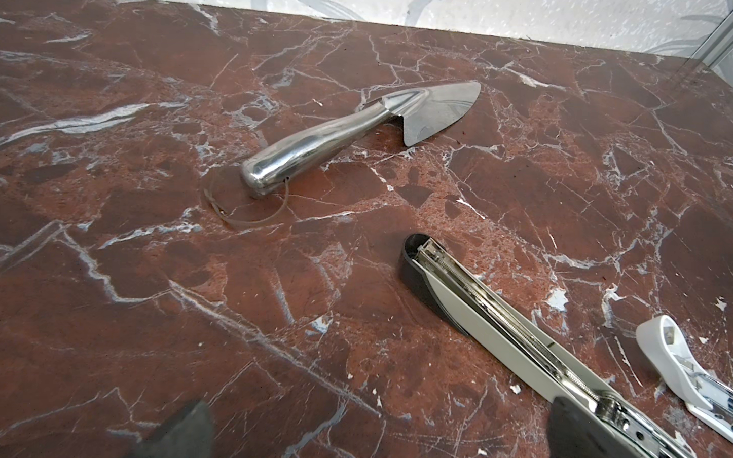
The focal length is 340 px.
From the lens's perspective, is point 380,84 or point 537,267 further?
point 380,84

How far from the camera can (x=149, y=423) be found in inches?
6.59

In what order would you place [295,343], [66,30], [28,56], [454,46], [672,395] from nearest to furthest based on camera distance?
[295,343]
[672,395]
[28,56]
[66,30]
[454,46]

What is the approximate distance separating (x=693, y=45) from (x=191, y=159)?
873 millimetres

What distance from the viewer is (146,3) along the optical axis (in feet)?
1.19

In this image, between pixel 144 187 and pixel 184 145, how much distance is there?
0.04m

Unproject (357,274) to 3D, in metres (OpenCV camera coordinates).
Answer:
(-0.006, 0.028, 0.231)

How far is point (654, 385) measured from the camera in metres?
0.23

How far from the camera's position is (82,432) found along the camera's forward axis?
0.16 m

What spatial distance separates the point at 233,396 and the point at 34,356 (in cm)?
9.8

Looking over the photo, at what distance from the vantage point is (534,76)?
0.43m

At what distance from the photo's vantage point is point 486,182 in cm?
30.5

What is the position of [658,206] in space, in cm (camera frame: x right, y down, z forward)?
(29.4, -2.1, 33.2)

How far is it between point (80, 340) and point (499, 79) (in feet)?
1.47

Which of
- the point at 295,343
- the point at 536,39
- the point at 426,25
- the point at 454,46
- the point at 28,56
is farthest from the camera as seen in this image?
the point at 536,39

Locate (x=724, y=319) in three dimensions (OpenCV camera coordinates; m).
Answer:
(0.291, 0.068, 0.267)

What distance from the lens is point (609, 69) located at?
49.4 centimetres

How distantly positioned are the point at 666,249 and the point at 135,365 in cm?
41.1

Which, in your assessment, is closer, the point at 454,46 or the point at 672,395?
the point at 672,395

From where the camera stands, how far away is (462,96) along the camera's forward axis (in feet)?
1.17

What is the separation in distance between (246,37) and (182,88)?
102mm

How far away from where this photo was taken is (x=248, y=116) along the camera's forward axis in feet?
0.97

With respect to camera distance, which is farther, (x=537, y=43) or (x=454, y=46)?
(x=537, y=43)
